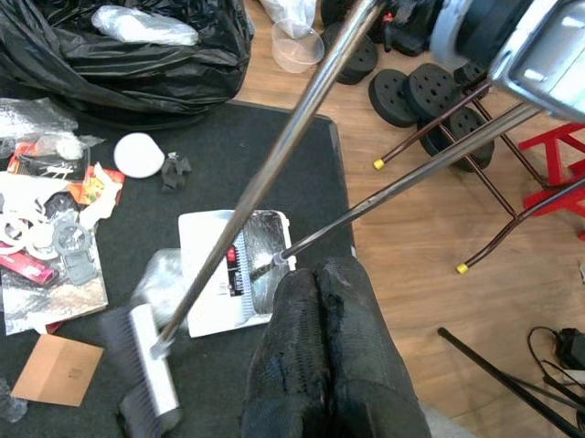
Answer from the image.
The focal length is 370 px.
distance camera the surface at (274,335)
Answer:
2.9 inches
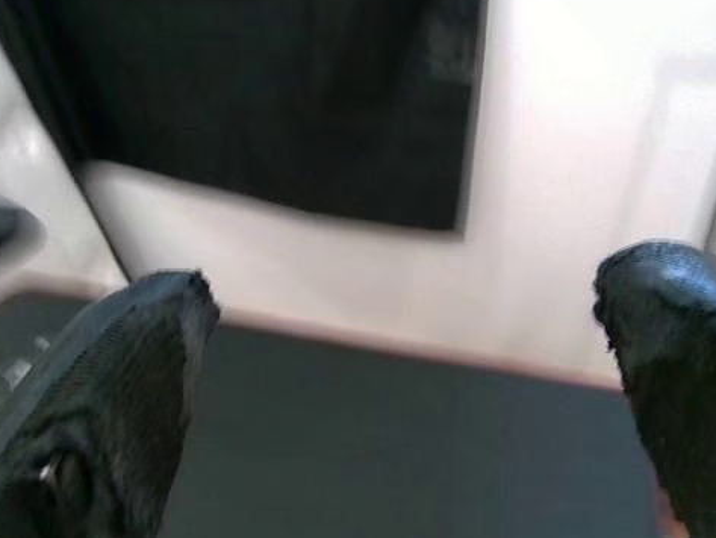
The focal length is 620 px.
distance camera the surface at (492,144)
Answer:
33.5 inches
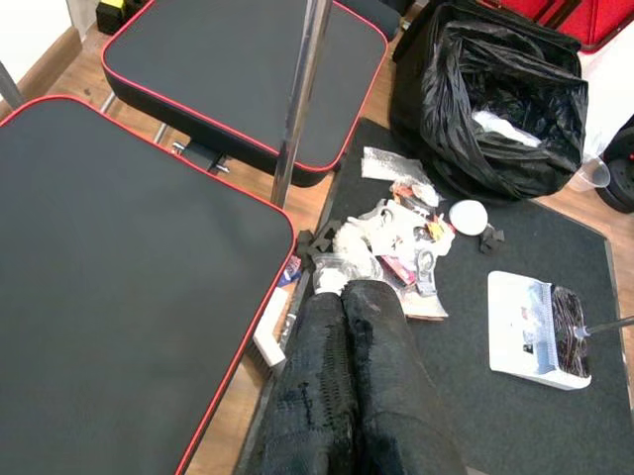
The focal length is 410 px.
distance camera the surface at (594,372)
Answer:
41.0 inches
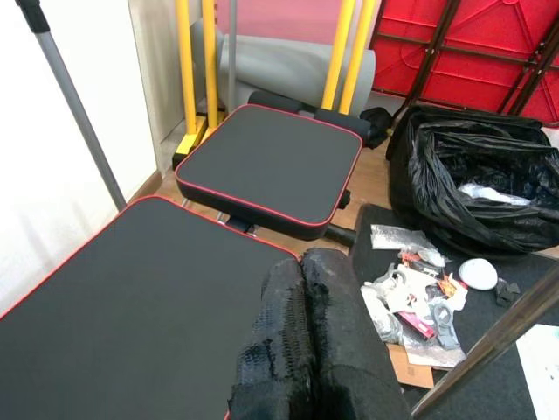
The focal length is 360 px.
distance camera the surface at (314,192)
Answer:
23.5 inches
